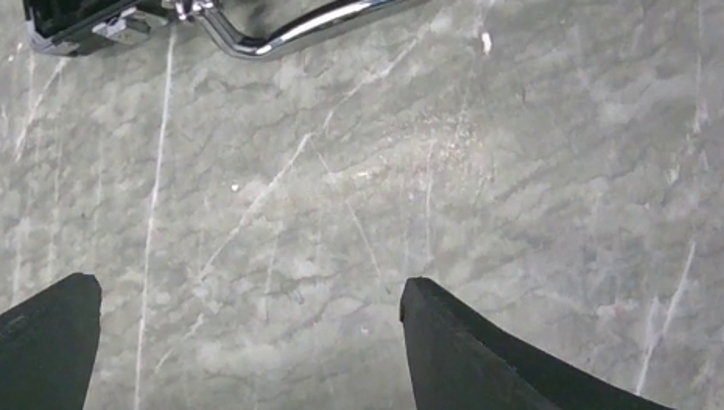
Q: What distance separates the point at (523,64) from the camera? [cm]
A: 25.8 centimetres
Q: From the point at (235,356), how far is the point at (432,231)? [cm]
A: 11.7 centimetres
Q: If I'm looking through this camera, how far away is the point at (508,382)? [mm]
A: 88 millimetres
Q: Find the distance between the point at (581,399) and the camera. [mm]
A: 83 millimetres
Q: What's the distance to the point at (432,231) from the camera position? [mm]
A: 276 millimetres
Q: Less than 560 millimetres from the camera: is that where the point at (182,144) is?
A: yes
